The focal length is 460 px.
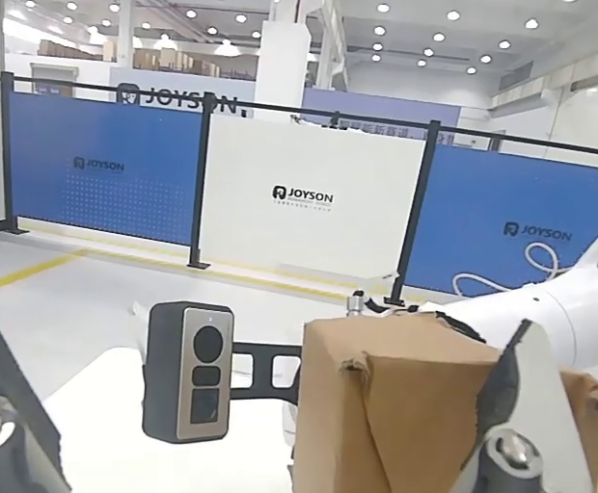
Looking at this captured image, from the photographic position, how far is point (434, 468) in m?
0.132

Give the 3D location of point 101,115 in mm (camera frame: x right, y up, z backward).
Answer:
(-1334, 896, -3105)

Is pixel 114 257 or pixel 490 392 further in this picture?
pixel 114 257

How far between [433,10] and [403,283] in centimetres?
494.4

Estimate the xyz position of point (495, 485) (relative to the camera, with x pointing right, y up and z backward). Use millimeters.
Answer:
(32, -38, -72)

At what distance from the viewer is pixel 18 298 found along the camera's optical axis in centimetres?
224.9

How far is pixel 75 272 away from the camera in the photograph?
2779 millimetres

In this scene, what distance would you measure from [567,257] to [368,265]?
1.169 metres

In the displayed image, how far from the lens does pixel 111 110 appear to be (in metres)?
3.092

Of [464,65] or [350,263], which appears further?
[464,65]

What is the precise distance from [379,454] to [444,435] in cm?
2.0

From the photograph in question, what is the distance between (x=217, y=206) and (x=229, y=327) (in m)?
2.983

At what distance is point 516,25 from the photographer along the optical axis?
6.455 metres

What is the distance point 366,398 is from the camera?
13.1cm

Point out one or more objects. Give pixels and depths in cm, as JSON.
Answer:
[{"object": "carton", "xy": [397, 437], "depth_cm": 13.1}]

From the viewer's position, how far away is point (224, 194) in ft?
10.234

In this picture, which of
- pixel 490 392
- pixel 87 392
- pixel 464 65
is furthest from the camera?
pixel 464 65

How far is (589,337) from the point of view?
0.365 m
